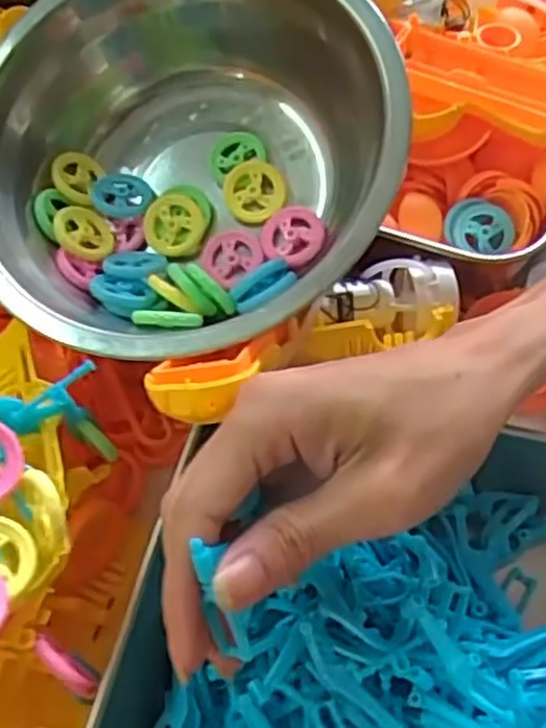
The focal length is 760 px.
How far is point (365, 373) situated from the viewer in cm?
24.0

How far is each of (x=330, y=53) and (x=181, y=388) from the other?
170 mm

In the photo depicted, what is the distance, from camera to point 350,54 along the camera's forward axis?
1.061 ft

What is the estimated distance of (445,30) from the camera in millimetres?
392

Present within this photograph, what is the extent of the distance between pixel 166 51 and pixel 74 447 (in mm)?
197

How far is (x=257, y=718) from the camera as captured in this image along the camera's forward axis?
277 mm

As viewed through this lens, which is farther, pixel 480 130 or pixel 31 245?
pixel 480 130

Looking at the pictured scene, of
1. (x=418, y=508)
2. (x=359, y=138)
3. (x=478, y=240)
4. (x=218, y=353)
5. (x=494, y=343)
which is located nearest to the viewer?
(x=418, y=508)

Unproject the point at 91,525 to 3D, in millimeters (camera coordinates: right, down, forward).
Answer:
(-75, 66, 316)

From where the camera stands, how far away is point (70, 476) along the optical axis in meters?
0.303

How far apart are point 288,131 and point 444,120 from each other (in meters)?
0.078

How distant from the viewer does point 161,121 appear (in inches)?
15.08

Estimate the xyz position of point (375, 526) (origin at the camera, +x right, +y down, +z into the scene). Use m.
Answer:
(0.030, 0.048, 0.227)

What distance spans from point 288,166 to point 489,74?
11.5cm

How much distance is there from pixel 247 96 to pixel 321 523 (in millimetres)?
237

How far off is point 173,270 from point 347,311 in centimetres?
8.0

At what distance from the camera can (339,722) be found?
0.911ft

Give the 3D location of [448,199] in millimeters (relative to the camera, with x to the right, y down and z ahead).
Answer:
(92, -87, 396)

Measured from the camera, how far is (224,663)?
0.760 ft

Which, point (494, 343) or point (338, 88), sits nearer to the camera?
point (494, 343)

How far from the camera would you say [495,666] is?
293 millimetres

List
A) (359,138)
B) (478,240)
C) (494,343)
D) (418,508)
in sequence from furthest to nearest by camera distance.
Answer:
(478,240) > (359,138) > (494,343) > (418,508)

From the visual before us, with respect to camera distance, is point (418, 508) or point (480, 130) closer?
point (418, 508)
